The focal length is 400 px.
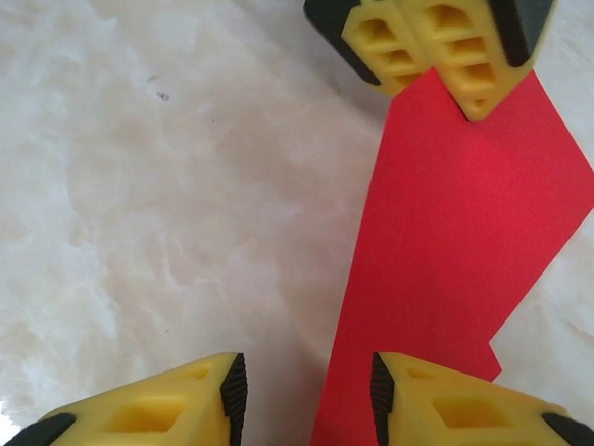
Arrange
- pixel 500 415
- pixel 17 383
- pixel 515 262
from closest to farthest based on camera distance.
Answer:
pixel 500 415 → pixel 17 383 → pixel 515 262

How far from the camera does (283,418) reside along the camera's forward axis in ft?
0.415

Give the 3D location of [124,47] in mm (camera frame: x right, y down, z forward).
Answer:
(-73, -75, 170)

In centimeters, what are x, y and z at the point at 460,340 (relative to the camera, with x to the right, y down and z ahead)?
(5.5, 3.9, 13.2)

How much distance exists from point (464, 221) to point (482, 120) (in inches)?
1.46

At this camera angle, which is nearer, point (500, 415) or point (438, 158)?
point (500, 415)

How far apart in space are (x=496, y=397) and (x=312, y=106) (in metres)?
0.137

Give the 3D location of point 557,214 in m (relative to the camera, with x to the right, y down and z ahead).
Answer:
(0.105, -0.003, 0.158)

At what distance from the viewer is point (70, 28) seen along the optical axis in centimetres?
17.0

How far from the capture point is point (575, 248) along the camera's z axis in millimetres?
170

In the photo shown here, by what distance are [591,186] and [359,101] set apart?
108 mm

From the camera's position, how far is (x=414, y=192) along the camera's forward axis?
0.118m

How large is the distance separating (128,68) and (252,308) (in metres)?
0.112

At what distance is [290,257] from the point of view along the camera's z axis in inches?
5.79

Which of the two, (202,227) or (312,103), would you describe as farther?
(312,103)

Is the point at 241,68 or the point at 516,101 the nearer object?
the point at 516,101

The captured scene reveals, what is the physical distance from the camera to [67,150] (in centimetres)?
14.9

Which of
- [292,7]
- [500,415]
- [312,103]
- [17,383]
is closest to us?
[500,415]

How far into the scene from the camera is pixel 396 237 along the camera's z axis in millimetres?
116

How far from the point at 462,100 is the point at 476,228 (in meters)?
0.042

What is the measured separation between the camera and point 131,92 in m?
0.163

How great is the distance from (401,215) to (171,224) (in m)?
0.080

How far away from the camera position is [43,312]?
0.416 ft
